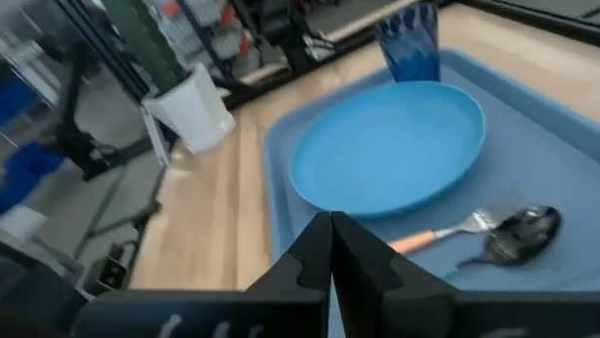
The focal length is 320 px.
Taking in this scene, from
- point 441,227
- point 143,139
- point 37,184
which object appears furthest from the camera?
point 37,184

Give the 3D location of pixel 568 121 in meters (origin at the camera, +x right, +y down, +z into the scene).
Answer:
(0.278, -0.049, 0.330)

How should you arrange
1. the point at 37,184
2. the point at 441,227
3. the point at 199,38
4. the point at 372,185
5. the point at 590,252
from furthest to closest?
the point at 37,184 → the point at 199,38 → the point at 372,185 → the point at 441,227 → the point at 590,252

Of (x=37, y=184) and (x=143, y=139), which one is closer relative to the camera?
(x=143, y=139)

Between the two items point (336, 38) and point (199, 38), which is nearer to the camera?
point (336, 38)

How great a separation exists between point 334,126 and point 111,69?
542 mm

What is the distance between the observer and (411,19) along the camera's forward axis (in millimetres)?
459

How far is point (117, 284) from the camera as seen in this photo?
0.426 metres

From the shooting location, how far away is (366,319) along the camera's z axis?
0.067 m

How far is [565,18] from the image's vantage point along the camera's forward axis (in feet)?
1.507

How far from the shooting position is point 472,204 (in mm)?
323

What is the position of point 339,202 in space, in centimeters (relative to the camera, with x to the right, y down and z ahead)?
(4.8, 4.1, 38.9)

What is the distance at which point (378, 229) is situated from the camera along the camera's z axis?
0.347m

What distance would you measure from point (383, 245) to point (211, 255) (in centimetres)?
39.2

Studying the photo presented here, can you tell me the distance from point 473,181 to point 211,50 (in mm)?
2668

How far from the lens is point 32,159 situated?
3322 mm

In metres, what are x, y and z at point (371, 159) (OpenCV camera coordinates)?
(0.095, -0.013, 0.426)

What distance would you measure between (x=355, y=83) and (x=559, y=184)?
347mm

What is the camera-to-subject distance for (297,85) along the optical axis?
0.723m

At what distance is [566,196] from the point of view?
11.40 inches

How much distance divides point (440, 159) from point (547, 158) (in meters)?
0.101

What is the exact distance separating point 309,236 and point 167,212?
1.770 feet

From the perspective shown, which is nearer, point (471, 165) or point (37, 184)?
point (471, 165)
